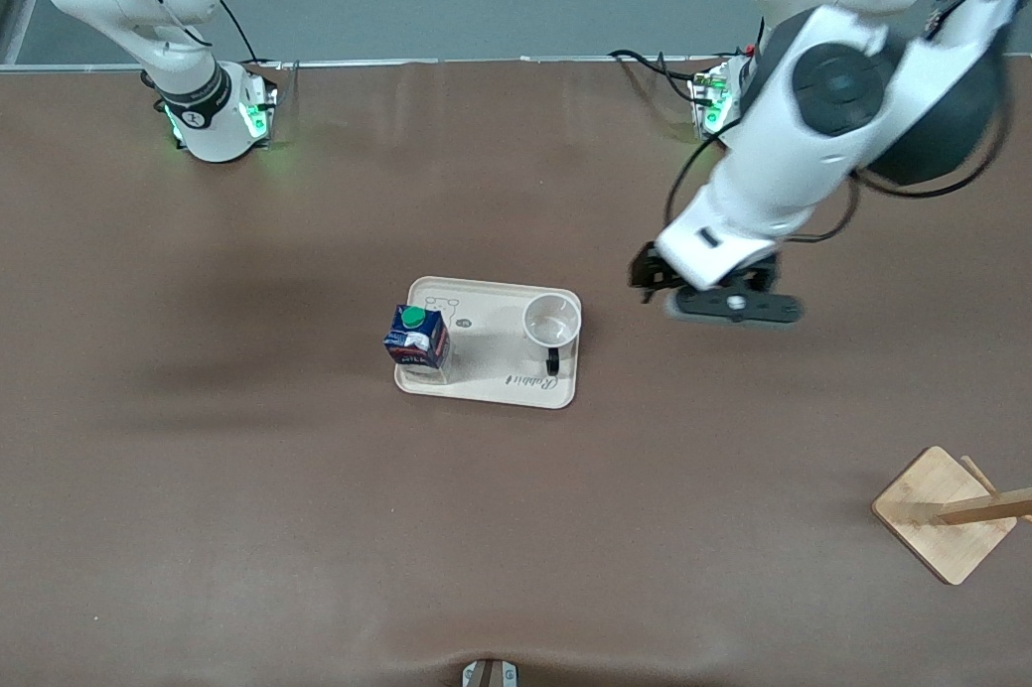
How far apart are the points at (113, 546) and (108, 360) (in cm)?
32.1
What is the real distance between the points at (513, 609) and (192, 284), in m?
0.80
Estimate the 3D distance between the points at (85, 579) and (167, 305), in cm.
47.2
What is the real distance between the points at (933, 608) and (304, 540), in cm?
95.7
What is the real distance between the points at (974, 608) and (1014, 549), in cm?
11.8
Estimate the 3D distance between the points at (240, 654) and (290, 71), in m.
1.10
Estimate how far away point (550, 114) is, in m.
1.30
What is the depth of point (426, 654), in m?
0.95
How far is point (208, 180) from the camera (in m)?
1.28
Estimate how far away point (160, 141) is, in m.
1.29
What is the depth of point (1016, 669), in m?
0.94
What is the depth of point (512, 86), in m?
1.33
